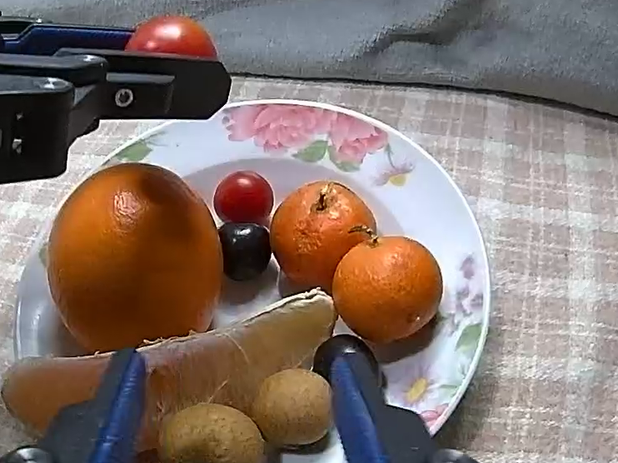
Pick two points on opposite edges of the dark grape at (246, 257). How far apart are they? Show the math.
Physical size ≈ 2.4 cm
Opposite edges: (242, 222), (250, 282)
Size in the image = sqrt((250 - 242)^2 + (282 - 222)^2) = 61 px
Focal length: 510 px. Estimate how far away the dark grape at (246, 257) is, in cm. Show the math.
Depth = focal length * physical size / size in the image = 510 * 2.4 / 61 = 20.1 cm
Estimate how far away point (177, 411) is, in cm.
15.2
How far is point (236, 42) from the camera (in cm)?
29.1
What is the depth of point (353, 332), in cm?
16.6
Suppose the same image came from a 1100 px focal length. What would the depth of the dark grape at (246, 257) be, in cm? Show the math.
Depth = focal length * physical size / size in the image = 1100 * 2.4 / 61 = 43.3 cm
